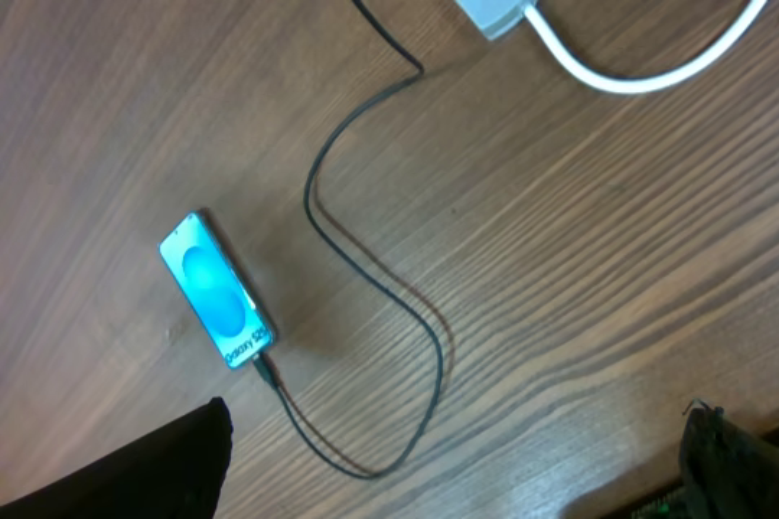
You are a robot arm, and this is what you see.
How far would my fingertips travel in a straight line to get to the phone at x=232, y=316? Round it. Roughly 40 cm.
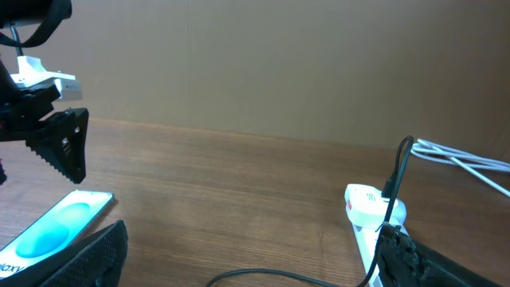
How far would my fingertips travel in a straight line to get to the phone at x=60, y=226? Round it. Roughly 34 cm.
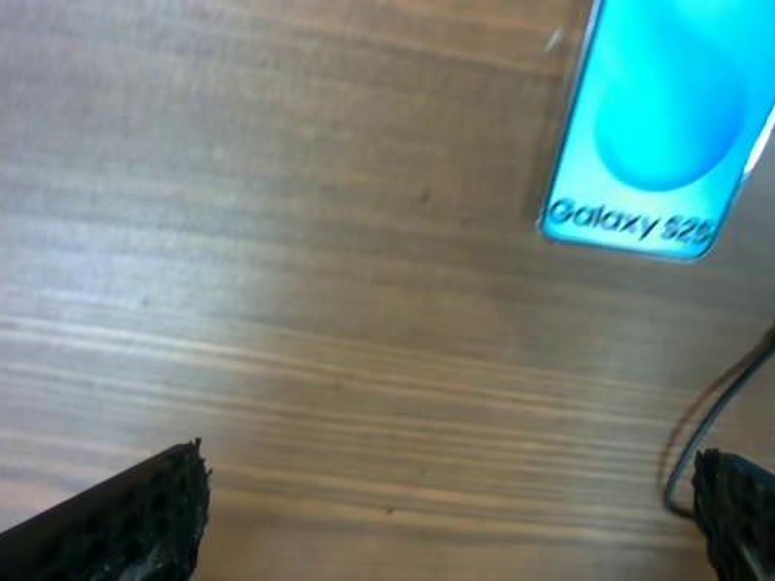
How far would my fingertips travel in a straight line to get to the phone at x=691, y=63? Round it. Roughly 15 cm.
